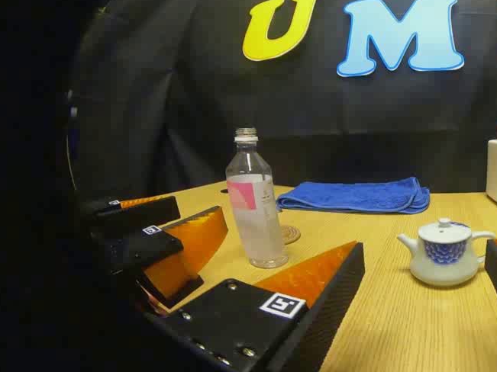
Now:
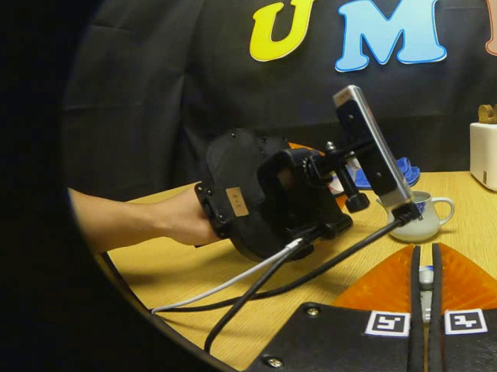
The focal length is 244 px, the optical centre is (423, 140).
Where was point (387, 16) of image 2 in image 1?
[398, 17]
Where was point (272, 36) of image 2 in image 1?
[268, 33]
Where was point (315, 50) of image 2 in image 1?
[316, 51]
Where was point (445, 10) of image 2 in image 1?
[462, 14]
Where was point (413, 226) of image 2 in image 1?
[450, 270]
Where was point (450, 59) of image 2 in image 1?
[467, 68]
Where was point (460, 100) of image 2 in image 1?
[475, 113]
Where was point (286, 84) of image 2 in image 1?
[280, 88]
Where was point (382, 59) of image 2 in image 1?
[392, 64]
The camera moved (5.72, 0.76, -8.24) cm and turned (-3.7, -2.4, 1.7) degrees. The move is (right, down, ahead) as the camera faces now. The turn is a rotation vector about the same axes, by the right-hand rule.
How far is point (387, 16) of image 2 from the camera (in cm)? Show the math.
Same point in image 1: (398, 17)
Lens distortion: too large to triangulate
Depth by eye ≈ 69.8 cm
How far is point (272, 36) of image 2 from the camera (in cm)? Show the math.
Same point in image 1: (268, 33)
Lens distortion: too large to triangulate
Depth by eye ≈ 70.4 cm
